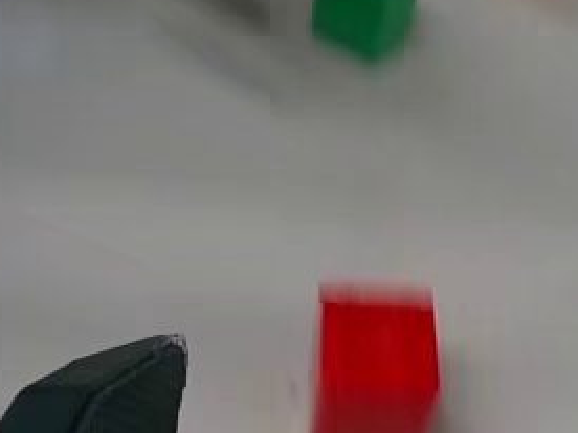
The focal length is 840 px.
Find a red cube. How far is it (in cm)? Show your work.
Location: (378, 367)
Endpoints: (315, 367), (438, 367)
Size in pixels = 438 − 315 = 123 px
Physical size ≈ 3.0 cm
Distance = focal length × physical size ÷ size in pixels = 840 × 3.0 ÷ 123 = 20.5 cm
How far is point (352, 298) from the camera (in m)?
0.213
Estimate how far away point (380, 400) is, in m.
0.203
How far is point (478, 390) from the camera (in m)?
0.243
